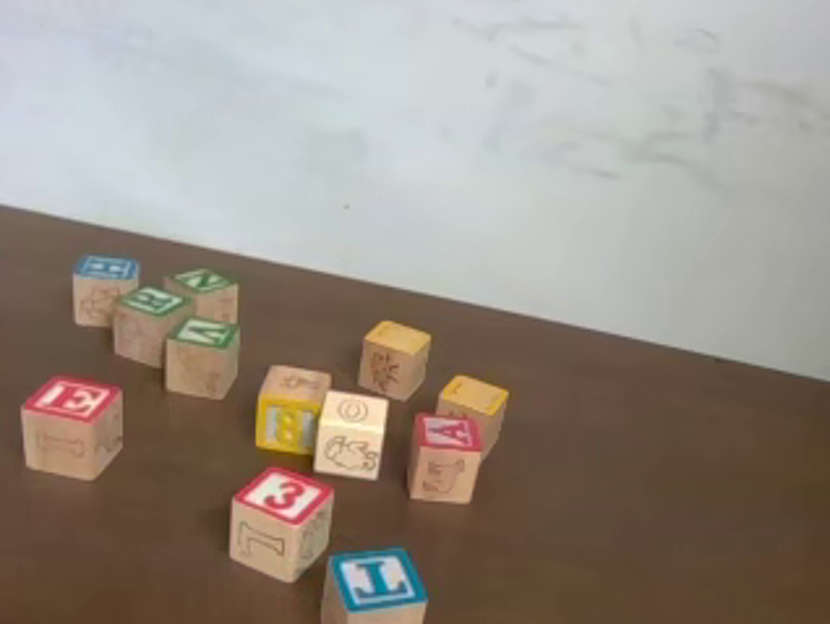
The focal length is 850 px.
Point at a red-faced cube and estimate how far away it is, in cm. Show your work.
Position in the image: (71, 413)
Endpoints: (71, 377), (71, 476)
Size in pixels = 476 - 377 = 99 px
Real size ≈ 4.3 cm
Distance = focal length * real size / size in pixels = 850 * 4.3 / 99 = 36.9 cm
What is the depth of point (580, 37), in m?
0.53
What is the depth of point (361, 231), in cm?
59.6
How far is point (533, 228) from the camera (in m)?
0.59
